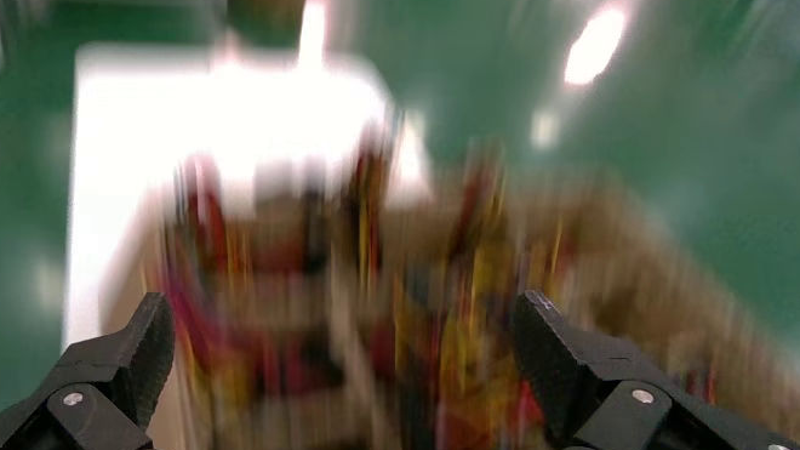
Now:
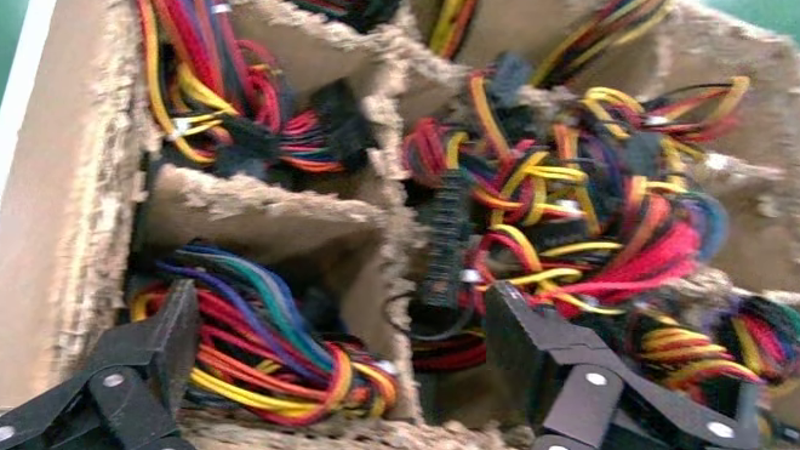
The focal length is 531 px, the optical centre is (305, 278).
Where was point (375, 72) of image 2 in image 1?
[326, 259]
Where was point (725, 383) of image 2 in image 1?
hidden
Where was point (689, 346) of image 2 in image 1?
hidden
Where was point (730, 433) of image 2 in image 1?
on the gripper
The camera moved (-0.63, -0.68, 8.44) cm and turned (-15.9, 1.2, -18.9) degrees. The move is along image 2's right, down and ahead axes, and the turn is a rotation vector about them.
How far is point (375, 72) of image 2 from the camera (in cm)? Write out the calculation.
Same point in image 1: (326, 259)
Lens distortion: small
Without the rotation = (326, 259) rotated by (15.9, -1.2, 18.9) degrees = (346, 115)
Disparity in y = 115 - 72 = 43 px
Pixels from centre = 115 - 278 = -163 px
Depth = (focal length · move down - pixels from centre · move ahead) / disparity = (531 · (-0.68) - (-163) · 8.44) / 43 = (-361.08 - (-1375.72)) / 43 = 1014.64 / 43 = 23.6 cm
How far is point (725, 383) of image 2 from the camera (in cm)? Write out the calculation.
Same point in image 1: hidden, so can't triangulate
Depth ≈ 20.1 cm
